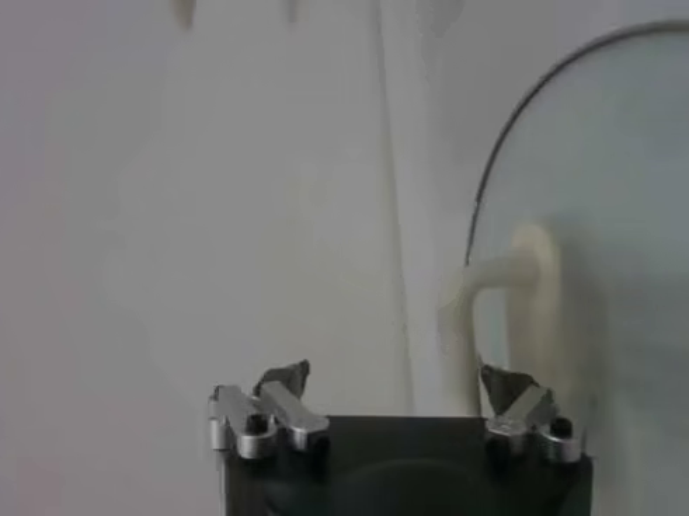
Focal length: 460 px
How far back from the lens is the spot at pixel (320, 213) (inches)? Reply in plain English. The depth is 21.8 inches.
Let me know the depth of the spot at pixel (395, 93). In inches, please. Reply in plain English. Roughly 19.5 inches.
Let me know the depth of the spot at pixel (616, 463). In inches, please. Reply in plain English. It's roughly 8.1 inches from the lens.
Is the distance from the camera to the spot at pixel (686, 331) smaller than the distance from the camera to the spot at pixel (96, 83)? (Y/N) Y.
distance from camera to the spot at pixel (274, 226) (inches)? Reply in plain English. 21.5 inches from the camera.
